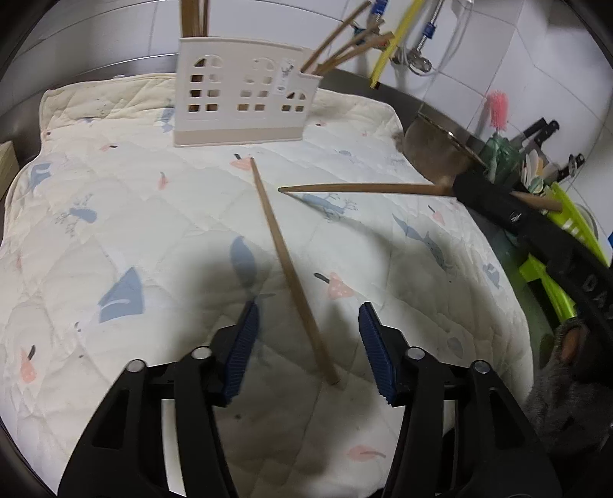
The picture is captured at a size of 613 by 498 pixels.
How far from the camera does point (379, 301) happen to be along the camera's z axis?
18.4cm

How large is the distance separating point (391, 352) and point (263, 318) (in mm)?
93

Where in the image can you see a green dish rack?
(578, 221)

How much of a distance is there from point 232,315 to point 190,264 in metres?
0.051

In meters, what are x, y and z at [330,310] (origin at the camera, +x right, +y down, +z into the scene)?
(0.015, 0.045, 0.167)

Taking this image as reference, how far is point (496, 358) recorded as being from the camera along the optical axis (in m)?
0.170

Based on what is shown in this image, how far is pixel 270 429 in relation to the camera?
0.339 feet

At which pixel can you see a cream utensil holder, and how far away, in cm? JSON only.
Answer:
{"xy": [245, 98], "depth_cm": 23.7}

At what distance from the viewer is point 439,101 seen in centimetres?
47.3

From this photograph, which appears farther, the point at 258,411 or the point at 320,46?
the point at 320,46

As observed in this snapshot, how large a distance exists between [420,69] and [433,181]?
25.9 cm

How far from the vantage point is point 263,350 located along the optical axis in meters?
0.135

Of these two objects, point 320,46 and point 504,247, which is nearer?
point 320,46

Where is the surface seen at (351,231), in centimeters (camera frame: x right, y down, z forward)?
(4.2, -1.6, 23.0)

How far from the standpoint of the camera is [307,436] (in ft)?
0.343

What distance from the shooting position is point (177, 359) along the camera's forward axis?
11.4 centimetres

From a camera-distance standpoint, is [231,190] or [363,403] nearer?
[363,403]

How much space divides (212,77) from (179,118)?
0.064 metres

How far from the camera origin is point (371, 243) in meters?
0.227

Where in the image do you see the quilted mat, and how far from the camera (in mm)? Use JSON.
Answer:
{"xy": [115, 215], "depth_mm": 161}
